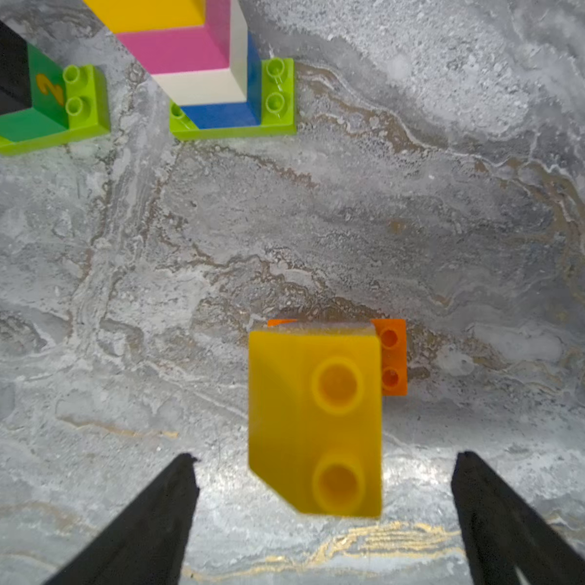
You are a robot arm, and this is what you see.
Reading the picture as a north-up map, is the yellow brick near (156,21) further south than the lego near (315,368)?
no
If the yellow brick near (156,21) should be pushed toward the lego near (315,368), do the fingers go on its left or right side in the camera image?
left
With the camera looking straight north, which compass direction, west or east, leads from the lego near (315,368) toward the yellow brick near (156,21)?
west
